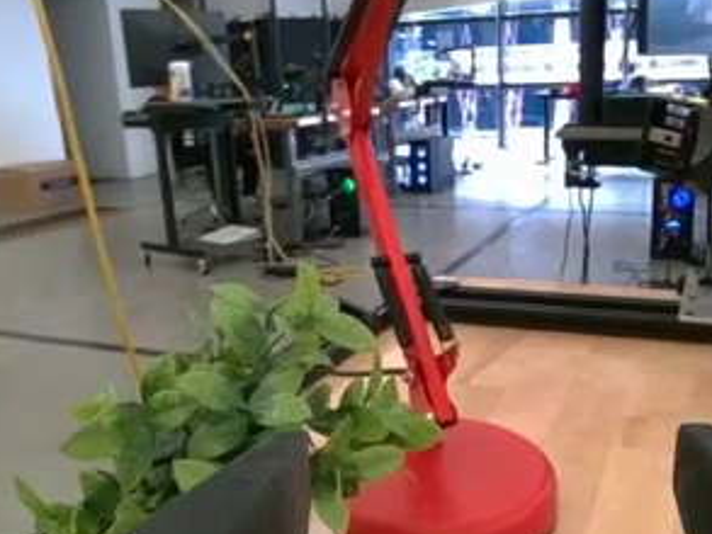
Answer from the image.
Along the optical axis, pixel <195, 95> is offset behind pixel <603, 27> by three hundred fifty-seven centimetres.
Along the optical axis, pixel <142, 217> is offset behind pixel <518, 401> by five hundred eleven centimetres.
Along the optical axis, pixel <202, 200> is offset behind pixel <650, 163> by five hundred fourteen centimetres.
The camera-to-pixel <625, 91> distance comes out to one hundred thirty-two centimetres.
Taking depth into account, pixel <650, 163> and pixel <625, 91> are eighty centimetres apart.
